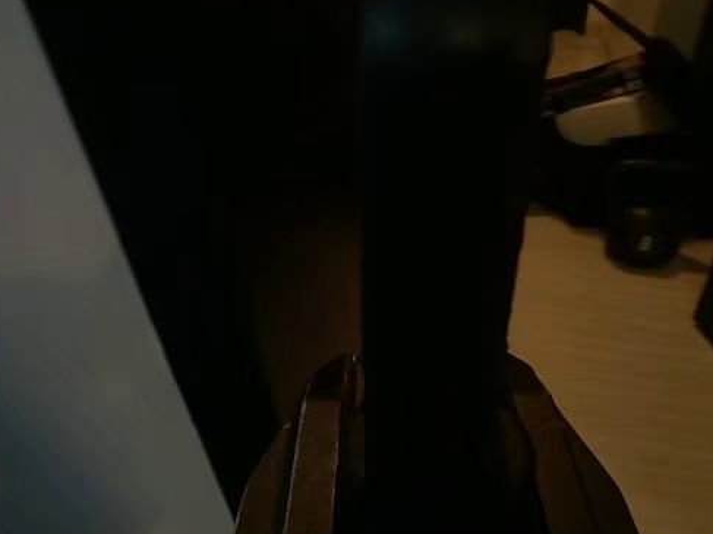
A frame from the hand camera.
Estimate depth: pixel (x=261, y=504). Measured from the camera, pixel (x=261, y=504) is 2.8 inches away.
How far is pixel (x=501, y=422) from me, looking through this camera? The camera sees pixel (x=501, y=422) at a depth of 2.7 inches.
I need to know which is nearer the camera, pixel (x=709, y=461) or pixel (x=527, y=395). Between pixel (x=709, y=461) and pixel (x=527, y=395), the one that comes first in depth is pixel (x=527, y=395).
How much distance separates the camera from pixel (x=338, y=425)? By my estimate, pixel (x=338, y=425) is 3.0 inches from the camera.
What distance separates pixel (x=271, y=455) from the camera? Pixel (x=271, y=455) sits 3.0 inches from the camera.
